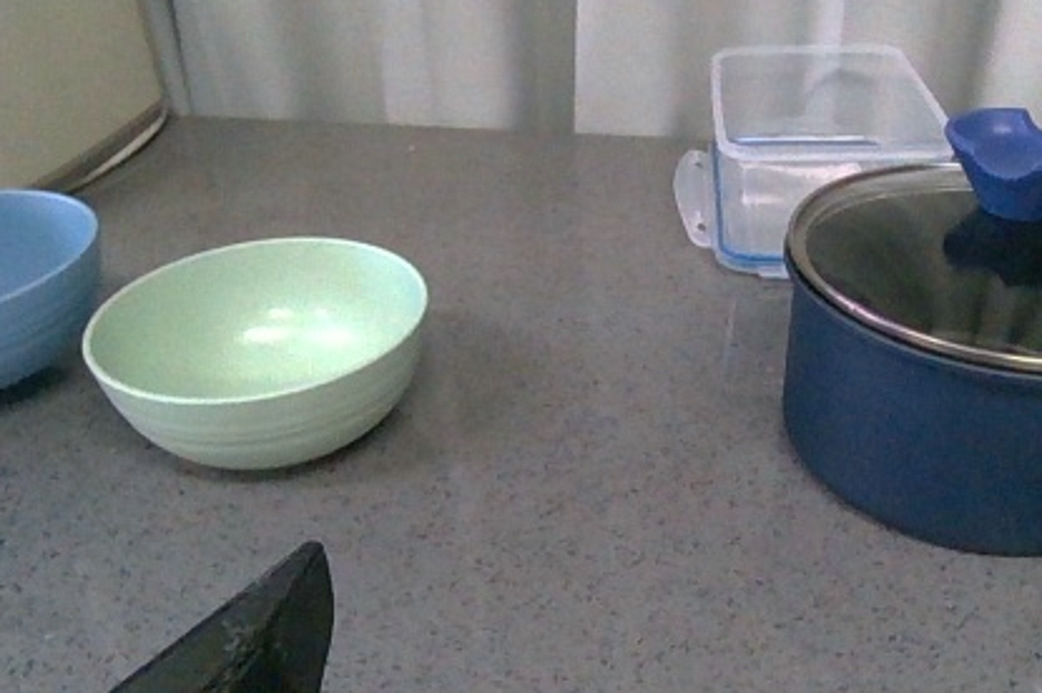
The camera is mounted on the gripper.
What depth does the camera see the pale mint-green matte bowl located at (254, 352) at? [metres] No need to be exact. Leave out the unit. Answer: 0.46
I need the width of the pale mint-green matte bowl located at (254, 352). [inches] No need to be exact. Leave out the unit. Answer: 5
